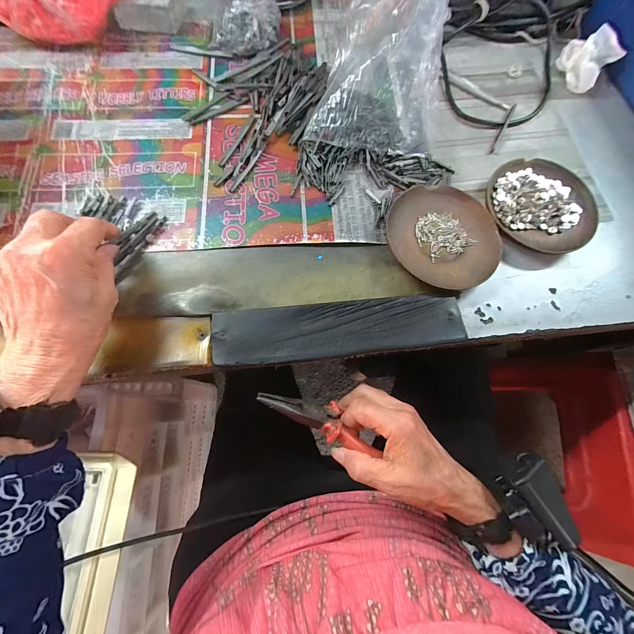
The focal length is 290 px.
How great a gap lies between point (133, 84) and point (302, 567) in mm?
545

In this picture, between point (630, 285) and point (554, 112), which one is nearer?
point (630, 285)

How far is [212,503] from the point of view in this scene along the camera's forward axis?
385 mm

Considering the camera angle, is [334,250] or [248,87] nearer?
[334,250]

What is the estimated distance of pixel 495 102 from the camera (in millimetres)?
366

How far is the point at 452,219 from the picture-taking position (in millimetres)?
300

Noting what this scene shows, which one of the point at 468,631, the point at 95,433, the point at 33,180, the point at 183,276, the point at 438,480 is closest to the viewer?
the point at 468,631

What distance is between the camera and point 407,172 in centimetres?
31.8

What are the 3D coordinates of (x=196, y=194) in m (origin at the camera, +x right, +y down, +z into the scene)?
(-0.128, -0.130, 0.309)

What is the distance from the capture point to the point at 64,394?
196 millimetres

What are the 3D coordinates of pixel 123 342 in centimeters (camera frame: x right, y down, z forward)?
(-17.2, 2.3, 25.7)

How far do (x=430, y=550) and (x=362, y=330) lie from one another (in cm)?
19.7

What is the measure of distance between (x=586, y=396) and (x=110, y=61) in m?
0.81

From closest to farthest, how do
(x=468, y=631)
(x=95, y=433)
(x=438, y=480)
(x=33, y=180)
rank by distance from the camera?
(x=468, y=631) → (x=438, y=480) → (x=33, y=180) → (x=95, y=433)

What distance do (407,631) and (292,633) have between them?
7.2 cm

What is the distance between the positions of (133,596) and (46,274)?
20.10 inches

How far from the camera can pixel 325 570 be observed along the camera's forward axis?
8.69 inches

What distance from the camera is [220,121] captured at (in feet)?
1.11

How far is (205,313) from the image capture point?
0.27m

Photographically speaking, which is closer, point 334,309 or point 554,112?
point 334,309

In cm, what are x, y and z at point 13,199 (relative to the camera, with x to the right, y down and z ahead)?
(-31.4, -12.2, 29.9)

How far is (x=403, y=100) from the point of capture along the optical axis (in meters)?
0.32

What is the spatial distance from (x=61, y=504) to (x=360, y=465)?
0.737ft
